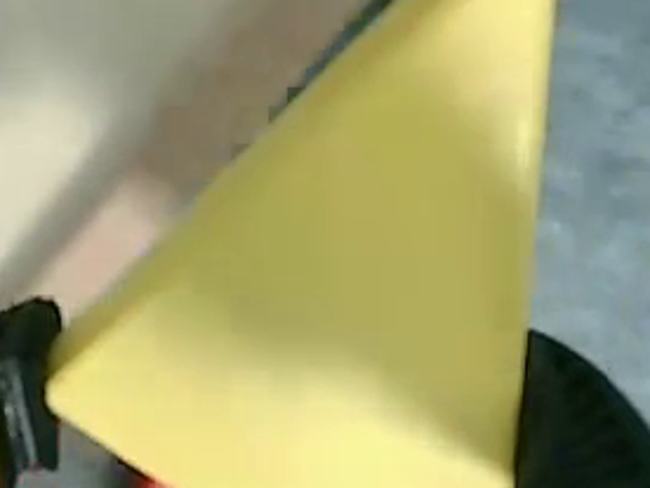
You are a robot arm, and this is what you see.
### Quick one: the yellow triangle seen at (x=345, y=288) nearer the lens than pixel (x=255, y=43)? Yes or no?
Yes.

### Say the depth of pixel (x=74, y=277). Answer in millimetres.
143mm.

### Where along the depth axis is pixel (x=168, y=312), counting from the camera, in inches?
4.0in.

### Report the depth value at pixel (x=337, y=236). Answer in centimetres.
10.1cm.

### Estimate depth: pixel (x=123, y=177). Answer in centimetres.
13.8cm.

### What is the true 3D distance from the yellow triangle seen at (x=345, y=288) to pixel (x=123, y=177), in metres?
0.047m.

